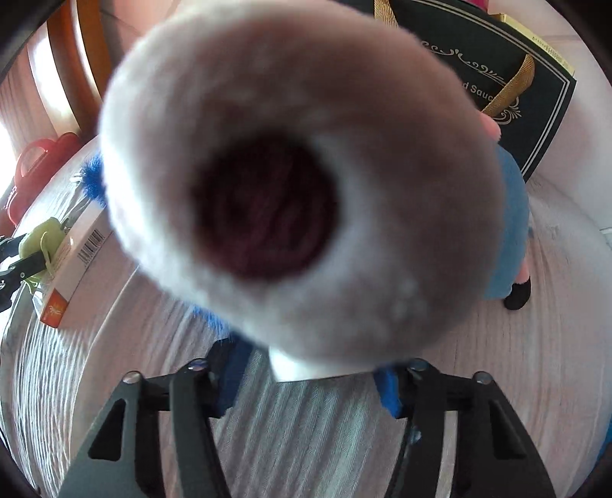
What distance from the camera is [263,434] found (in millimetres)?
95

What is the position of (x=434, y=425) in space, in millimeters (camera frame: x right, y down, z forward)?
(36, 46, 46)

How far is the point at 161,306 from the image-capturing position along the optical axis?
130mm

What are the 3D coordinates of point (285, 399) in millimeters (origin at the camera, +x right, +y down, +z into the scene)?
(-10, 72, 105)

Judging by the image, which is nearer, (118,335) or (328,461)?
(328,461)

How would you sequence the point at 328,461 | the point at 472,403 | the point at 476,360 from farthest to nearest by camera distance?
the point at 476,360 > the point at 328,461 > the point at 472,403

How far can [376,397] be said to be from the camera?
0.104 meters

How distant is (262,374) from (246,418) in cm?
2.7

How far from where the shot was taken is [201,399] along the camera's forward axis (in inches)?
2.43

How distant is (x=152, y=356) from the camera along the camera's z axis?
0.371 feet

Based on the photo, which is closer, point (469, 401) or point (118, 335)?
point (469, 401)

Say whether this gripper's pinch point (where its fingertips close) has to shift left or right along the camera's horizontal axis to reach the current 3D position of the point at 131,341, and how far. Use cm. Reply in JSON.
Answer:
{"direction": "left", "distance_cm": 11.5}

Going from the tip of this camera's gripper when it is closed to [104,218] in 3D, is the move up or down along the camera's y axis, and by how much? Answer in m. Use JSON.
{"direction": "up", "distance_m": 0.078}

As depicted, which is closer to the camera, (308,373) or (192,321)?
(308,373)

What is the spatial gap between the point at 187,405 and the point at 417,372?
0.258ft

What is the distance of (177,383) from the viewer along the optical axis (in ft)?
0.206

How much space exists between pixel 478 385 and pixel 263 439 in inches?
4.01

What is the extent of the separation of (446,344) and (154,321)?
180 millimetres

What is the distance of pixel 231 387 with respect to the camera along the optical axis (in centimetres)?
7.8

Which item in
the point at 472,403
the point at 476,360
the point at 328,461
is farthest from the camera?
the point at 476,360

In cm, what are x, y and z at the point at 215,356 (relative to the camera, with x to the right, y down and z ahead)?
(-3.5, 3.8, 8.3)

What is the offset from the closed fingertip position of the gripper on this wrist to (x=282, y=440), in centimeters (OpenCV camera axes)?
(-1.3, 5.5, -3.6)

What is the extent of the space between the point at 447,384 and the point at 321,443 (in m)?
0.070

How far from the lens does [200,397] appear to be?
6.1cm

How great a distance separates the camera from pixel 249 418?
99mm

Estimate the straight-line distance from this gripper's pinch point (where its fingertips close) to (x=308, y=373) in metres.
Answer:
0.054

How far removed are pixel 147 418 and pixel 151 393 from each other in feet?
0.034
